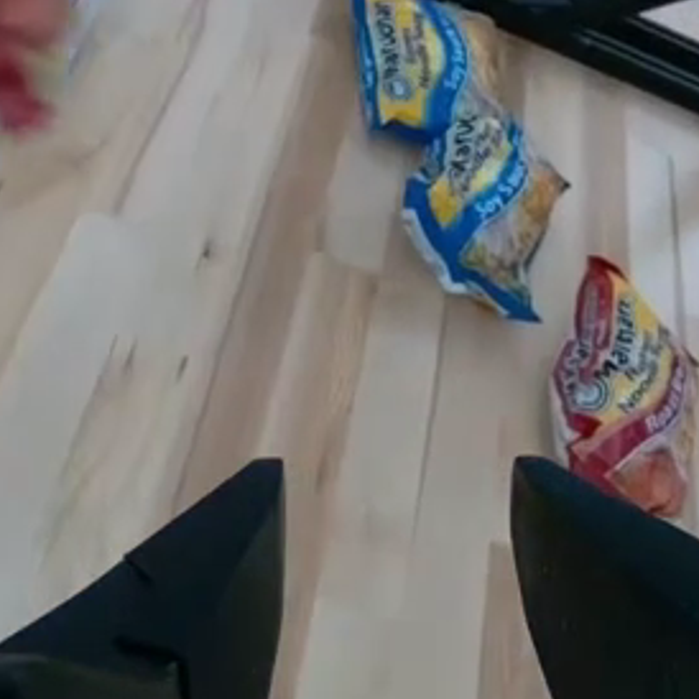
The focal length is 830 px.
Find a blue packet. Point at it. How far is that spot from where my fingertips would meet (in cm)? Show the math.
Where the fingertips would meet: pixel (398, 496), depth ≈ 11.0 cm
Blue packet: pixel (424, 47), depth ≈ 56.6 cm
Forward = object depth - fingertip depth = 56.6 - 11.0 = 45.6 cm
Right of the fingertips ≈ 6.0 cm
Down from the fingertips ≈ -22.8 cm
Total distance = sqrt(forward^2 + right^2 + down^2) = sqrt(45.6^2 + 6.0^2 + (-22.8)^2) = 51.3 cm
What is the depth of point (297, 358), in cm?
45.5
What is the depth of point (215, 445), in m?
0.414
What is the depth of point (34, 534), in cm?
36.3
